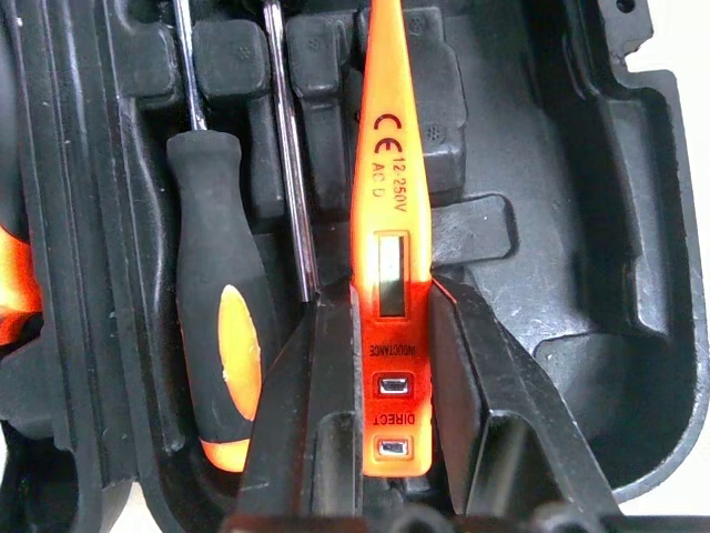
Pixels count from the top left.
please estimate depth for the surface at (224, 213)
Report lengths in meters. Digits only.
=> 0.103
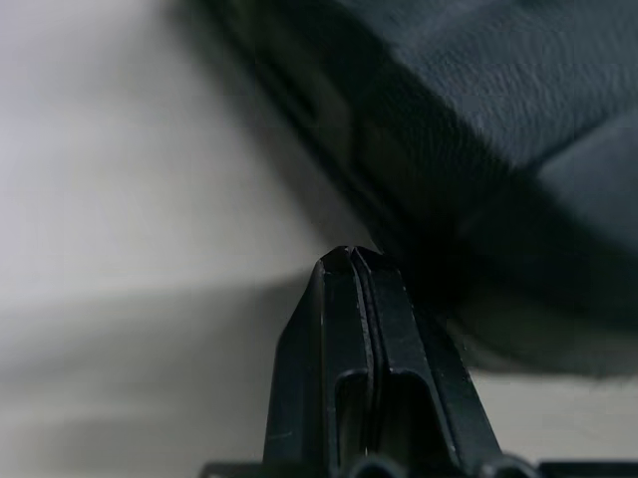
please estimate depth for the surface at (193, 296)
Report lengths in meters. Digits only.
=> 0.101
